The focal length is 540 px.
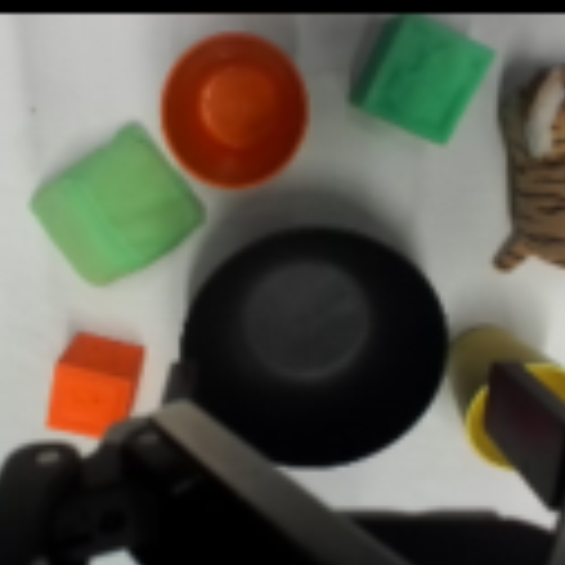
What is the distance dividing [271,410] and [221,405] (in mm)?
42

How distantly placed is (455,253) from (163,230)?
0.208 metres

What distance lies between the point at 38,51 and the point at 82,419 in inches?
10.01

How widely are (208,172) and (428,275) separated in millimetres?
181

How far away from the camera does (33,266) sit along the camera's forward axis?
394 millimetres

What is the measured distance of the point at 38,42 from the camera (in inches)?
13.64

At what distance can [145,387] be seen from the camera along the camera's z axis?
429 mm

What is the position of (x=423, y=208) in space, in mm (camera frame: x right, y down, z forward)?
(98, -52, 393)

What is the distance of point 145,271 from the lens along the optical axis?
39.9 cm

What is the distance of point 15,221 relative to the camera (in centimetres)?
38.3

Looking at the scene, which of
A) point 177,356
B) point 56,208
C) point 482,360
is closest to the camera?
point 56,208

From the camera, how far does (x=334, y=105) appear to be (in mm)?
369

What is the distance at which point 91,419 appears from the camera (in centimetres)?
38.1

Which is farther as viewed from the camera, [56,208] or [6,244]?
[6,244]

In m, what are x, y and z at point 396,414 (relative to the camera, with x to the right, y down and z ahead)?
(0.079, 0.092, 0.382)

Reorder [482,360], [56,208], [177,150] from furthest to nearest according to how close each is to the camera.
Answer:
[482,360]
[56,208]
[177,150]

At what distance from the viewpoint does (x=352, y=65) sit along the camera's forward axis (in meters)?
0.361

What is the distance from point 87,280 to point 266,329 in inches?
5.39

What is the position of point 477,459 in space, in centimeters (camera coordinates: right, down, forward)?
(16.1, 14.8, 46.1)

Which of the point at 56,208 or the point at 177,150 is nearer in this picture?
the point at 177,150

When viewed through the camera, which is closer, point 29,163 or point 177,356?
point 29,163

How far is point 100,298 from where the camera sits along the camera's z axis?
404 mm

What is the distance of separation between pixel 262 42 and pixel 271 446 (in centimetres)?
26.5
